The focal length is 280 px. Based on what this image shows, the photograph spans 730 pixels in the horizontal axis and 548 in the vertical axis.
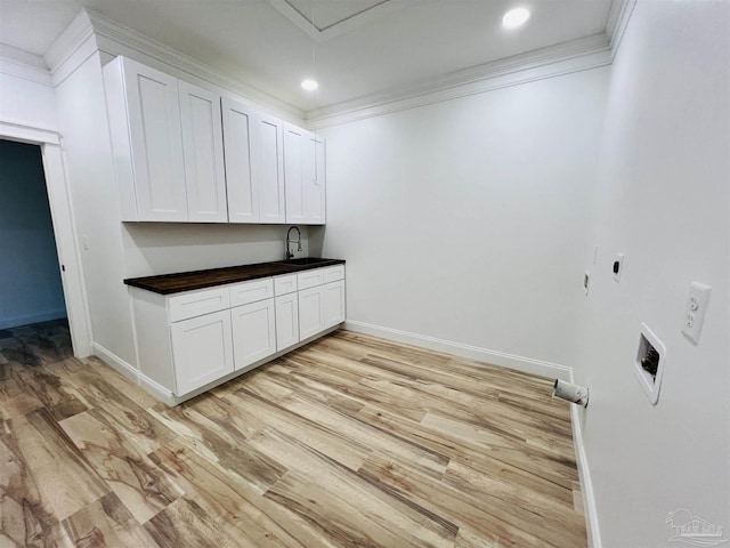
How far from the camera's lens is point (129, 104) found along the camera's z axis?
197 cm

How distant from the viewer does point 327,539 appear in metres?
1.25

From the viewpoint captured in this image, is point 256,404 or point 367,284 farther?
point 367,284

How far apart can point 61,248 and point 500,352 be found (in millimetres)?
4316

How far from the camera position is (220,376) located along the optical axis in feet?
7.61

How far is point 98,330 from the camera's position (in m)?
2.78

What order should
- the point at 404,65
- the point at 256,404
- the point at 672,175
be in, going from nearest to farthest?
the point at 672,175 < the point at 256,404 < the point at 404,65

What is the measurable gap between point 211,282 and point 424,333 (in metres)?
2.17

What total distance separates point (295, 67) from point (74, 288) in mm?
3011

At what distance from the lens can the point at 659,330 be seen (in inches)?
31.1

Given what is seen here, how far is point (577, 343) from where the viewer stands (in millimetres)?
2256

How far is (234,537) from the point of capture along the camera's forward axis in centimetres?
125

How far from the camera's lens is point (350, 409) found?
2137 millimetres

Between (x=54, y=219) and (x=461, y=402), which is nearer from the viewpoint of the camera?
(x=461, y=402)

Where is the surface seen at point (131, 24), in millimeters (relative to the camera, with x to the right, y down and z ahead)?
(-1720, -1837, 2100)

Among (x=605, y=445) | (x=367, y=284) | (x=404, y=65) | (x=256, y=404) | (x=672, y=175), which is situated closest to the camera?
(x=672, y=175)

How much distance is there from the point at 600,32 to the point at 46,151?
4.65 metres

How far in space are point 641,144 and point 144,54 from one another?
333 cm

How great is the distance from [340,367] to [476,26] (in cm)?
298

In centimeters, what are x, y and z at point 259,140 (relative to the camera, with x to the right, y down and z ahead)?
(-104, -131, 280)

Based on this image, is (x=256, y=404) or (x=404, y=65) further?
(x=404, y=65)

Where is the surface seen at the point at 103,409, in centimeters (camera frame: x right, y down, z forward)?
(-191, 99, 208)

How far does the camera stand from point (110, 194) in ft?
7.23
